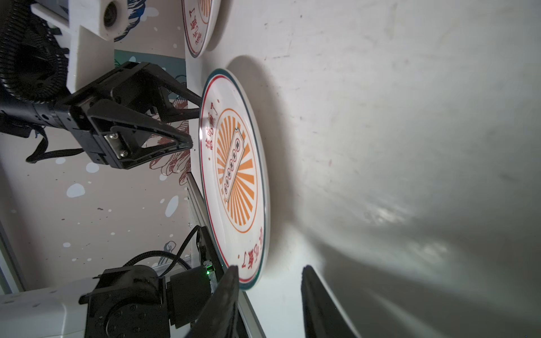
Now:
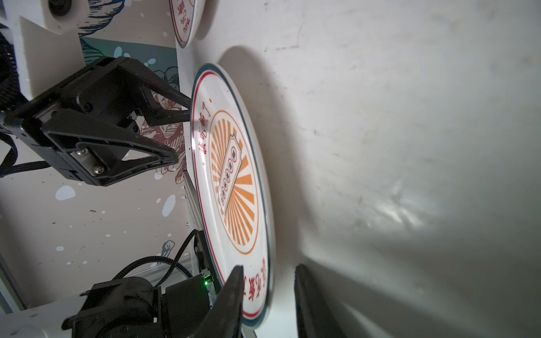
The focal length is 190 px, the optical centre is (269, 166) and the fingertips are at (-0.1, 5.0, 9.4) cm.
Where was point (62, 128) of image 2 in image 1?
[102, 113]
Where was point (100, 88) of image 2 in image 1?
[127, 86]
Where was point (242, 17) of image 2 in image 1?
[247, 33]
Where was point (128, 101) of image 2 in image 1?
[147, 100]
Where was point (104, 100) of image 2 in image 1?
[129, 97]
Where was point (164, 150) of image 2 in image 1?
[182, 136]
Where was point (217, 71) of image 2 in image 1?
[226, 75]
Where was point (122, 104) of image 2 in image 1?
[142, 102]
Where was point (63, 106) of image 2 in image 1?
[99, 98]
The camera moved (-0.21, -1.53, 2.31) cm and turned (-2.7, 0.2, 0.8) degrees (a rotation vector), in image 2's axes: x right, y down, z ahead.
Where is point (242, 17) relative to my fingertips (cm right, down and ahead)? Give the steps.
Match in image 1: (247, 33)
Lens distortion: small
Without the rotation = (247, 33) rotated by (2.7, -0.2, -0.8) degrees = (244, 19)
Shift in x = 244 − 242 = 2 px, too small to triangulate
Depth by eye ≈ 10.6 cm
Right of the camera ≈ -1.5 cm
Down from the camera ≈ -7.8 cm
Offset = (right, down, depth) − fingertips = (-1.5, -7.8, 10.6) − (-0.1, 5.0, 9.4) = (-1.4, -12.8, 1.2) cm
Is that point where the fingertips would close? no
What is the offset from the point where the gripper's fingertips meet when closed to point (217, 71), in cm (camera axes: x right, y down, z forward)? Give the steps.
Match in image 1: (226, 75)
Lens distortion: small
Without the rotation = (226, 75) rotated by (2.7, -0.2, -0.8) degrees = (223, 64)
Shift in y = 64 − 71 = -7 px, too small to triangulate
Depth by eye ≈ 11.1 cm
Right of the camera ≈ -3.0 cm
Down from the camera ≈ -5.2 cm
Offset = (right, down, depth) − fingertips = (-3.0, -5.2, 11.1) − (-0.1, 5.0, 9.4) = (-2.9, -10.2, 1.7) cm
Is that point where the fingertips would close? no
